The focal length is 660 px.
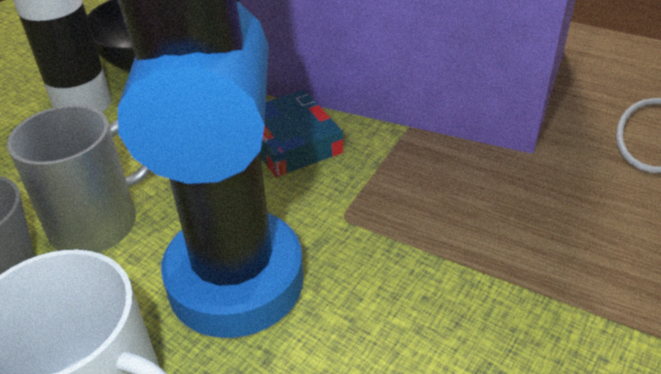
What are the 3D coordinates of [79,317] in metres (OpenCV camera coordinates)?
(-0.166, 0.086, 0.439)

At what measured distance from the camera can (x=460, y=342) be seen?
470 mm

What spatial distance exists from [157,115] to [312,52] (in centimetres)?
31.7

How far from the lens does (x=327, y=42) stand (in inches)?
24.85

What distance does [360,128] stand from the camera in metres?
0.660

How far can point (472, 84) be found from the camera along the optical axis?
23.57 inches

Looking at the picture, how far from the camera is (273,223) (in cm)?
51.4

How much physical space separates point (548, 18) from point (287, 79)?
0.268 metres

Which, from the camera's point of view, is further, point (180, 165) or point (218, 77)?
point (180, 165)

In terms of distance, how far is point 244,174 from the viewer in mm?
413

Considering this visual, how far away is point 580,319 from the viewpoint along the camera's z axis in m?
0.482

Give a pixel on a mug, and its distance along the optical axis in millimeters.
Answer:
(78,184), 495 millimeters

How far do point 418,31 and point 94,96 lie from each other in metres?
0.338

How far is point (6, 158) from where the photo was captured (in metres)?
0.640

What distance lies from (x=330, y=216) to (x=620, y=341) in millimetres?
241

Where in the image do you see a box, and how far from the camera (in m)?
(298, 133), 0.610 m

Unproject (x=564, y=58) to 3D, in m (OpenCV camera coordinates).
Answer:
(0.264, -0.145, 0.743)
